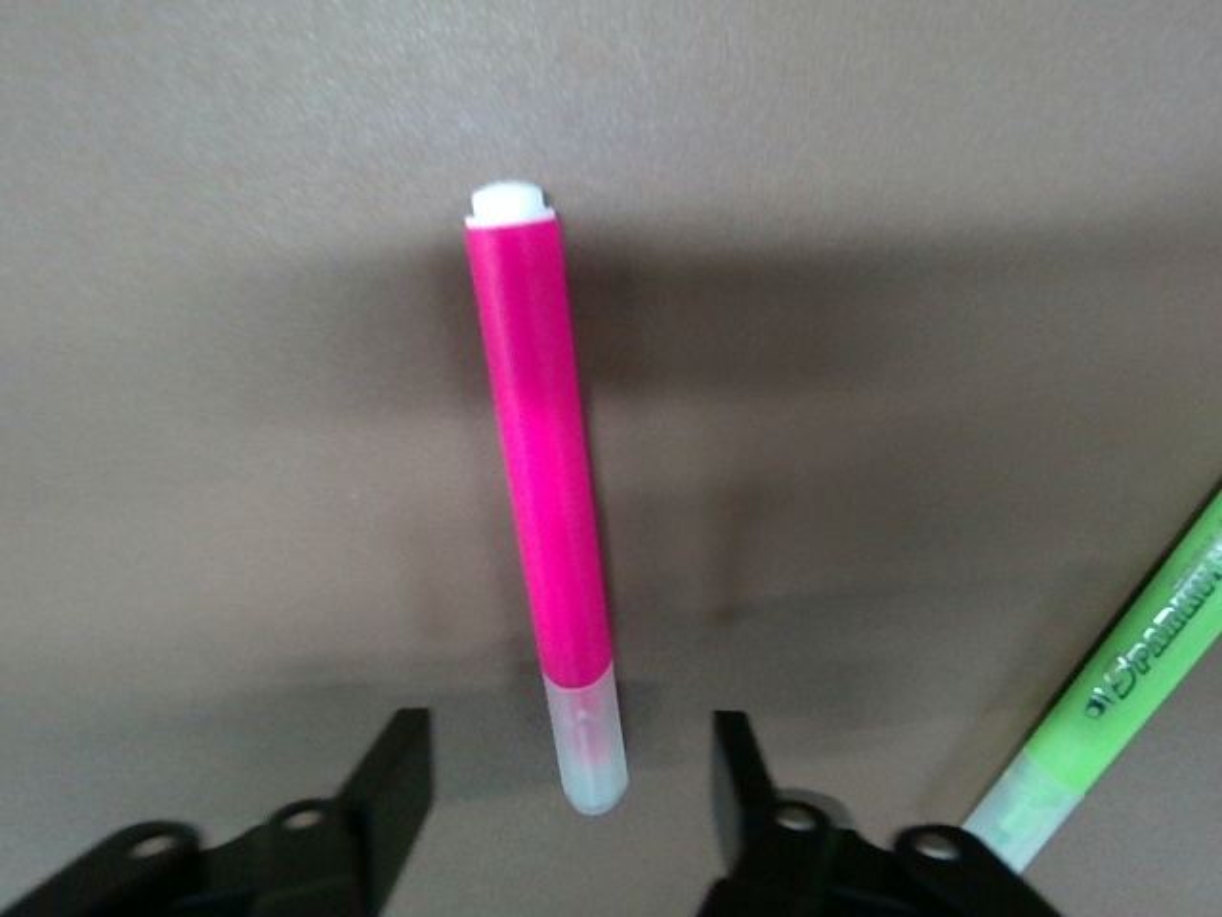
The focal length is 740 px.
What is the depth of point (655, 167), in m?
0.127
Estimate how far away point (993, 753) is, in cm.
18.6
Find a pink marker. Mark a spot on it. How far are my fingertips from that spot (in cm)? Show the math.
Where the fingertips would meet: pixel (570, 746), depth ≈ 16.4 cm
Pink marker: pixel (516, 249), depth ≈ 12.1 cm
Forward = object depth − fingertip depth = 12.1 − 16.4 = -4.3 cm
Right of the fingertips ≈ -0.6 cm
Down from the fingertips ≈ -9.8 cm
Straight-line distance = √(forward² + right² + down²) = √((-4.3)² + (-0.6)² + (-9.8)²) = 10.7 cm
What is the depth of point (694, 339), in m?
0.140
